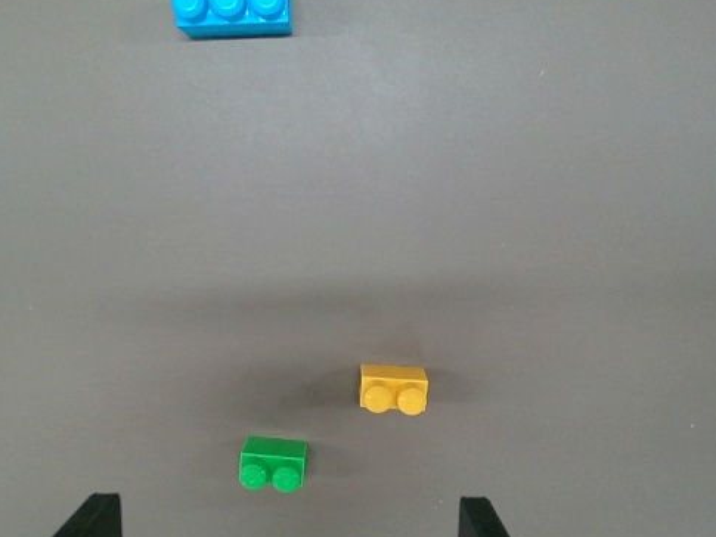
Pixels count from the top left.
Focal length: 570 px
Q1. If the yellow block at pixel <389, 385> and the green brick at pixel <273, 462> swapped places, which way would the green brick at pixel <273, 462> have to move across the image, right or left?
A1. right

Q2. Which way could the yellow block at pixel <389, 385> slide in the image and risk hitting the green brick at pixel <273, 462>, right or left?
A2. left

